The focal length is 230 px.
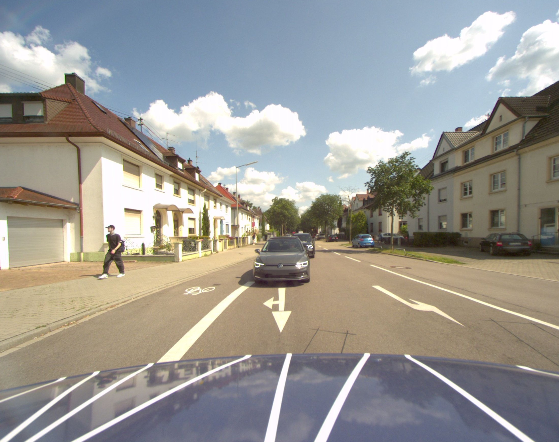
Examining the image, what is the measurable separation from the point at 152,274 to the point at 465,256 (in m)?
18.3

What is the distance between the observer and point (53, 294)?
6.28 metres

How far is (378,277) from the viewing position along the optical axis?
8.42 meters

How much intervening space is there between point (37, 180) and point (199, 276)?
1031cm

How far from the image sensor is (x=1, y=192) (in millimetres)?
12033

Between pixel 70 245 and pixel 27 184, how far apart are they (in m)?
3.69

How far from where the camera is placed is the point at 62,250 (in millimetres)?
11916

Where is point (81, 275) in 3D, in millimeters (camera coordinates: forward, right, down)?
(8977, -7476, 2096)

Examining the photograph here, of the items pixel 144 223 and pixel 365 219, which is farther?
pixel 365 219

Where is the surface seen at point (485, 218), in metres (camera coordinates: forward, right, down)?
(18.73, 17.49, -0.18)

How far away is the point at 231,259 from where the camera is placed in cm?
1403

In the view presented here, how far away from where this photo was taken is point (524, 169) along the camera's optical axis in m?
15.7

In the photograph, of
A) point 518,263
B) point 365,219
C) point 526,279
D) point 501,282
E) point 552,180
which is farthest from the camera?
point 365,219

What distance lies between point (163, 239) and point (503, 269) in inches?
809

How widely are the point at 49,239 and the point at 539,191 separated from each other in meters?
28.4

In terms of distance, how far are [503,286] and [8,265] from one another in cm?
1819

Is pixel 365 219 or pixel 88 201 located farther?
pixel 365 219

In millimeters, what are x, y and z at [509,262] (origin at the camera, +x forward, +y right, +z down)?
(11888, 12596, 2264)

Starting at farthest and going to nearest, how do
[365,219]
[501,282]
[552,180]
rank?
1. [365,219]
2. [552,180]
3. [501,282]

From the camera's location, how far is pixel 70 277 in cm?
860

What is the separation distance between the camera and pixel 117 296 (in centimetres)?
627

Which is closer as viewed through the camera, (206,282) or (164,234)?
(206,282)

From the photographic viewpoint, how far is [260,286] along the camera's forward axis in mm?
6517
